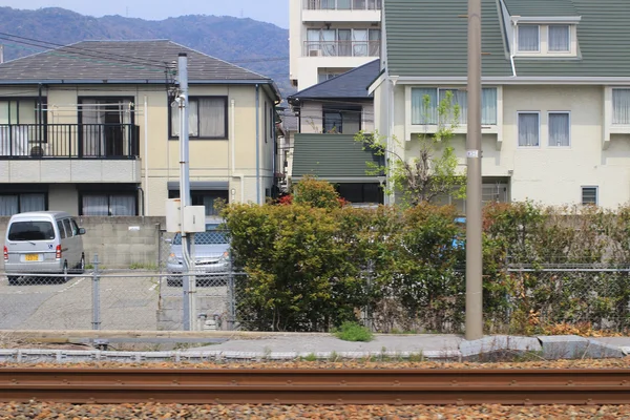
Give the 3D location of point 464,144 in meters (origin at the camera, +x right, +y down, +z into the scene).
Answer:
(5.27, -2.31, 25.73)

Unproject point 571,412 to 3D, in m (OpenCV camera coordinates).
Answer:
(2.92, 2.30, 8.31)

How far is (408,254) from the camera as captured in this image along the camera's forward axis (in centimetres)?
1283

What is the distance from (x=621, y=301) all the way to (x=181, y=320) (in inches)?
312

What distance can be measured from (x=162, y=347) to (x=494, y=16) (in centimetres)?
2011

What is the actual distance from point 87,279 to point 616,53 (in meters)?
19.4

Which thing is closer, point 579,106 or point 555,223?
point 555,223

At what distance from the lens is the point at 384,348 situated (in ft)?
36.9

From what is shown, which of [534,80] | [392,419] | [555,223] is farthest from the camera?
[534,80]

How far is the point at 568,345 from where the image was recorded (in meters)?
11.0

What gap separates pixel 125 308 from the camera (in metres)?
15.7

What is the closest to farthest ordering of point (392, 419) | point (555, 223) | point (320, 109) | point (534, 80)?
1. point (392, 419)
2. point (555, 223)
3. point (534, 80)
4. point (320, 109)

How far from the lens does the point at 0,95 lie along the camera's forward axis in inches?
1079

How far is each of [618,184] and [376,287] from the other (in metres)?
16.3

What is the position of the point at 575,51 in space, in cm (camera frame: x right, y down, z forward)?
(932, -564, 2611)

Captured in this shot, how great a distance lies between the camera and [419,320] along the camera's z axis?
1302cm

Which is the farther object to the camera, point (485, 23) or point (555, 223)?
point (485, 23)

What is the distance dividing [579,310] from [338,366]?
5.12 meters

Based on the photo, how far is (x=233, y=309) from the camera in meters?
13.0

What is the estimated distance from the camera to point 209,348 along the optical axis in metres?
11.4

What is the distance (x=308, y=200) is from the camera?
20.3 metres

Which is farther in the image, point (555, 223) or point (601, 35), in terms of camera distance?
point (601, 35)

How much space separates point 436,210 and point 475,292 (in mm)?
1795
